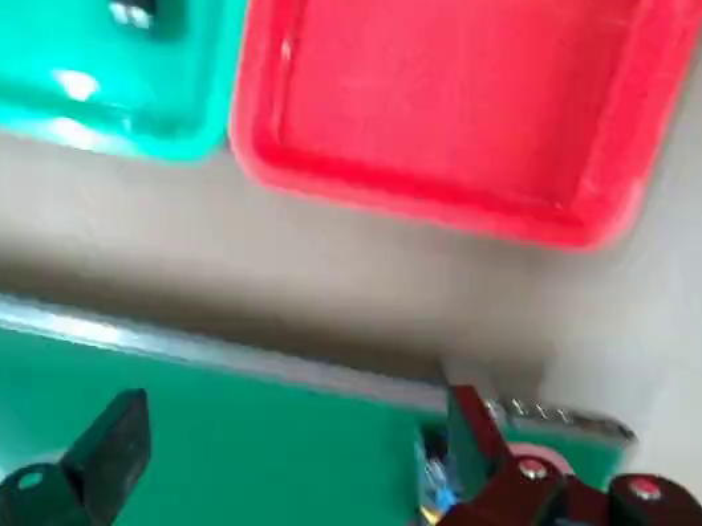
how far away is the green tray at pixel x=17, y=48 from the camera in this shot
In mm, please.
353mm.
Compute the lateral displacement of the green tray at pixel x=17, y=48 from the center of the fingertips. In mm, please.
209mm left.
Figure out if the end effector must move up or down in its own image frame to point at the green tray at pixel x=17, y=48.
Up.
